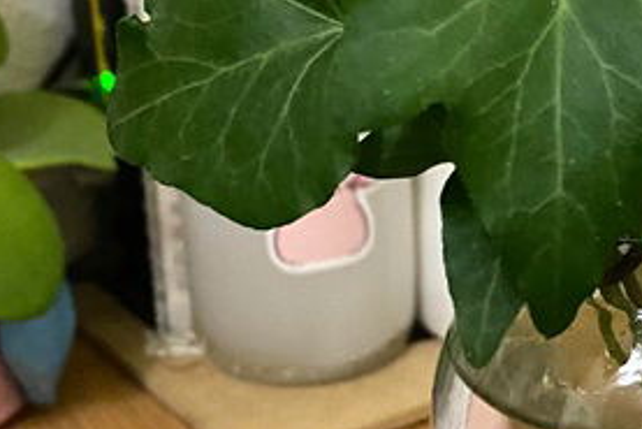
Q: distance from camera to the wooden coaster seen at (267, 404), in metres?
A: about 0.792 meters
Q: How far does the ivy leaf seen at (557, 28) lie from the point of view of this shot, in metres?
A: about 0.348 meters
Q: How far are the ivy leaf seen at (557, 28) and the wooden coaster seen at (267, 404) from each other, in metres?
A: about 0.462 meters
